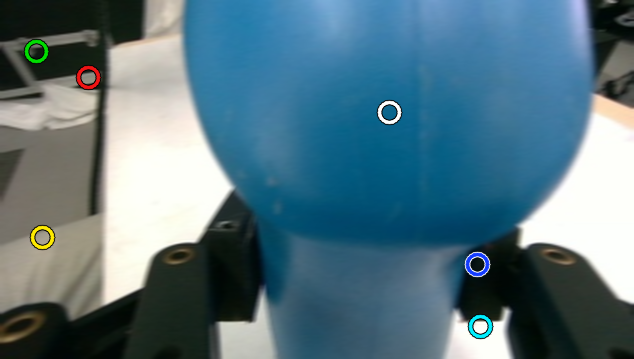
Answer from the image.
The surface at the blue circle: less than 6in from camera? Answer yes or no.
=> Yes
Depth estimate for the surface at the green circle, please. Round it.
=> Approx. 58in
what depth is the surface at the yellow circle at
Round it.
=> Approx. 16in
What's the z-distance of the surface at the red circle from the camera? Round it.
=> Approx. 64in
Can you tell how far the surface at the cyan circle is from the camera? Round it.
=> Approx. 8in
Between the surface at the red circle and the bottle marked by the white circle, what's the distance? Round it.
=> Approx. 80in
